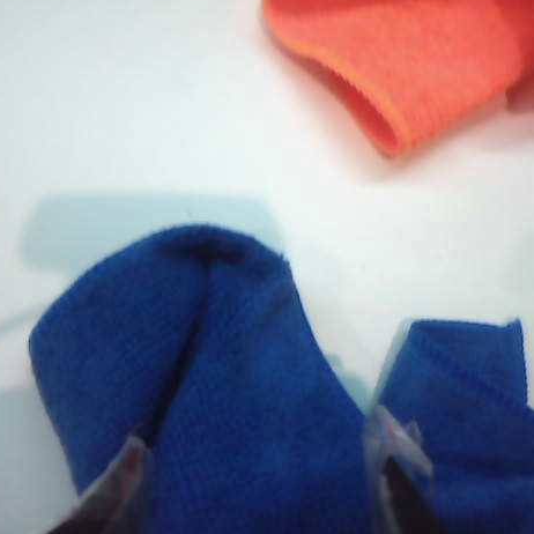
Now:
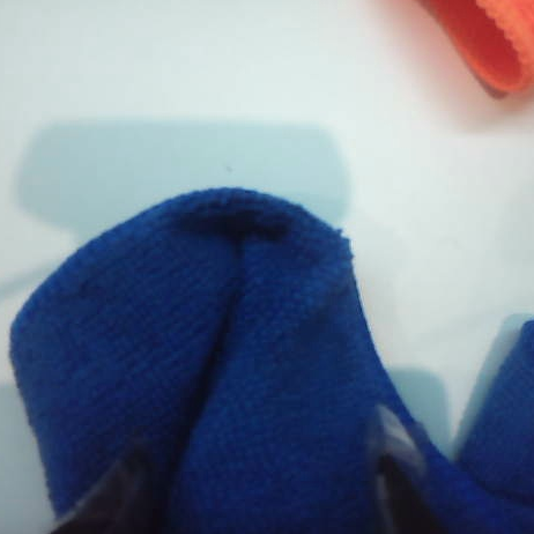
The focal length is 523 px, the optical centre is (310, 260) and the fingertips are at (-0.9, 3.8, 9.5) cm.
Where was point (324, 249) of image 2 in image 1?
[269, 269]
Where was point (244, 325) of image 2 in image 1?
[210, 326]
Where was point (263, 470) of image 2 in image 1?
[222, 431]
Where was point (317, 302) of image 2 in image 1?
[264, 309]
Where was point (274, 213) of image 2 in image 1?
[233, 242]
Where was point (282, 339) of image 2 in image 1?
[238, 336]
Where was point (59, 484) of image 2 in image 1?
[76, 446]
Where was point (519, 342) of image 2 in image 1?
[408, 337]
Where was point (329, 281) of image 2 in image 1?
[274, 293]
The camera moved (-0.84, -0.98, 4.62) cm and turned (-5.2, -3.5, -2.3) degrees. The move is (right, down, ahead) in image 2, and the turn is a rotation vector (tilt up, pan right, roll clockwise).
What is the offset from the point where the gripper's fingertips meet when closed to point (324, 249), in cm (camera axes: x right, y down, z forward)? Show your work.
In image 1: (269, 269)
Lens distortion: small
With the camera's turn undone = (269, 269) rotated by (5.2, 3.5, 2.3) degrees = (302, 220)
Shift in y = 220 - 249 = -29 px
Pixels from centre = 220 - 260 = -40 px
Depth = (focal length * move down - pixels from centre * move ahead) / shift = (523 * (-0.98) - (-40) * 4.62) / (-29) = (-512.54 - (-184.8)) / (-29) = -327.74 / (-29) = 11.3 cm
Right of the camera = (x - centre x) * depth / focal length = (324 - 310) * 11.3 / 523 = 0.3 cm
Down from the camera = (y - centre y) * depth / focal length = (249 - 260) * 11.3 / 523 = -0.2 cm
From the fingertips = (right, down, depth) - fingertips = (0.3, -0.2, 11.3) - (-0.9, 3.8, 9.5) = (1.2, -4.0, 1.8) cm
Would closing now pinch that exact spot? no
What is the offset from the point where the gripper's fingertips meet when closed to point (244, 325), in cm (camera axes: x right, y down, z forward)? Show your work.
In image 1: (210, 326)
Lens distortion: small
With the camera's turn undone = (210, 326) rotated by (5.2, 3.5, 2.3) degrees = (242, 274)
Shift in y = 274 - 325 = -51 px
Pixels from centre = 274 - 260 = 14 px
Depth = (focal length * move down - pixels from centre * move ahead) / shift = (523 * (-0.98) - 14 * 4.62) / (-51) = (-512.54 - 64.68) / (-51) = -577.22 / (-51) = 11.3 cm
Right of the camera = (x - centre x) * depth / focal length = (244 - 310) * 11.3 / 523 = -1.4 cm
Down from the camera = (y - centre y) * depth / focal length = (325 - 260) * 11.3 / 523 = 1.4 cm
From the fingertips = (right, down, depth) - fingertips = (-1.4, 1.4, 11.3) - (-0.9, 3.8, 9.5) = (-0.5, -2.4, 1.8) cm
Would closing now pinch that exact spot? no
